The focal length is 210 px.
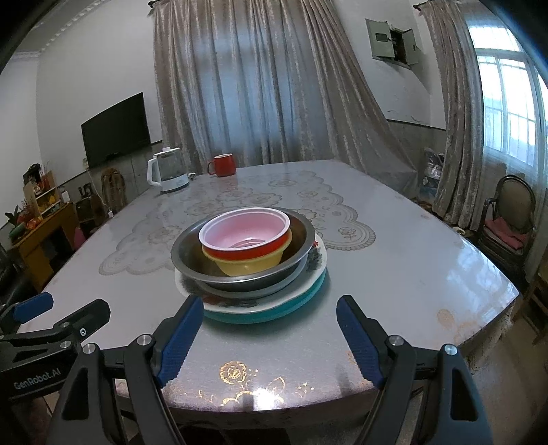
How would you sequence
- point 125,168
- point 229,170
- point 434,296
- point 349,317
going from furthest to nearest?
point 125,168, point 229,170, point 434,296, point 349,317

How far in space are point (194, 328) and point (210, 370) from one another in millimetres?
119

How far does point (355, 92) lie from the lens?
147.8 centimetres

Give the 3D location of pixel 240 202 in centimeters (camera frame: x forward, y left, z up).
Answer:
(55.6, 7.7, 9.8)

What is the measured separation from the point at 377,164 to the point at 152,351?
208.1 cm

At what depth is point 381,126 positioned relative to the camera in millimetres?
1595

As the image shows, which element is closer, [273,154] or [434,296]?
[434,296]

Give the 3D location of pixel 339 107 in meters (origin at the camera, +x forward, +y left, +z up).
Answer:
(1.554, -0.630, 1.189)

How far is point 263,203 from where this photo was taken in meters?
0.526

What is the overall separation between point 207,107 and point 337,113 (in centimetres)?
120.7

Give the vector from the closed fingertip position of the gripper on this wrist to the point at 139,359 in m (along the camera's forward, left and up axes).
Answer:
(-0.072, 0.049, -0.008)

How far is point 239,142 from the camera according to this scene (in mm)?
1830

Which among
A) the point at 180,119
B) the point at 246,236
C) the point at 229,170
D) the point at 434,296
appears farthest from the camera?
the point at 180,119

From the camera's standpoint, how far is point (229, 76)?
1.492 m

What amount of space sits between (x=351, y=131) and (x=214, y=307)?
1921mm

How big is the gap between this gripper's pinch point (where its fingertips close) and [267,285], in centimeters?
7.8

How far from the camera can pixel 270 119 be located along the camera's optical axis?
1.743 metres

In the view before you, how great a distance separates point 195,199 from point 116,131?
6.758ft

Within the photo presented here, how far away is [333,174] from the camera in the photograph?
2.354 ft

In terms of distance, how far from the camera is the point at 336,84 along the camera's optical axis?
1.454 m

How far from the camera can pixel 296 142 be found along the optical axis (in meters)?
1.855

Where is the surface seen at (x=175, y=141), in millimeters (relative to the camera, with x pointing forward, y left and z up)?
(1777, 935, 966)

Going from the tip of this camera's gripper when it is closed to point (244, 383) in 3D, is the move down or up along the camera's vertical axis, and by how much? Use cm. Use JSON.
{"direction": "down", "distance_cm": 9.6}

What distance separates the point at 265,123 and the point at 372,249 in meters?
1.820

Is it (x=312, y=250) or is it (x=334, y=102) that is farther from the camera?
(x=334, y=102)

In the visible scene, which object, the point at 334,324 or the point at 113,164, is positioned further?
the point at 113,164

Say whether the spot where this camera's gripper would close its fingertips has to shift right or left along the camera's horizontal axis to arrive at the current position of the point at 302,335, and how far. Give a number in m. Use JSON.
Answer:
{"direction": "right", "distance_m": 0.033}
